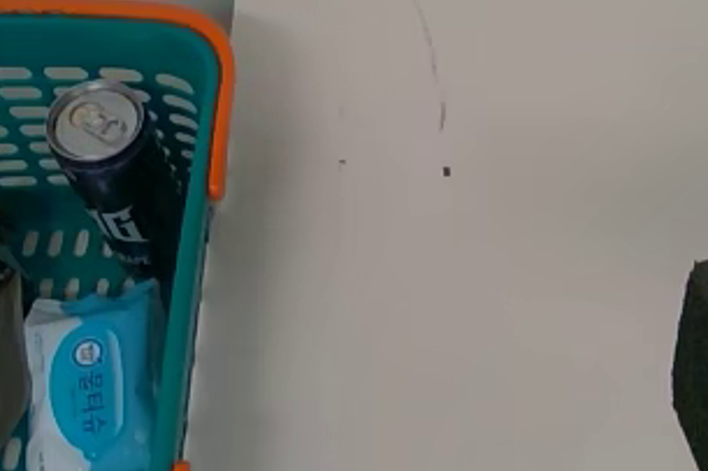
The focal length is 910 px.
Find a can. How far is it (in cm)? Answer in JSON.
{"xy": [100, 133], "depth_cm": 49.8}
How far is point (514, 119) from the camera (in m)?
0.518
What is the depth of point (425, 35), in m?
0.544
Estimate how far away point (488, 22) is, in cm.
55.0
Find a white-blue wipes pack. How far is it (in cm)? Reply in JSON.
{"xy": [91, 346], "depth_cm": 54.4}
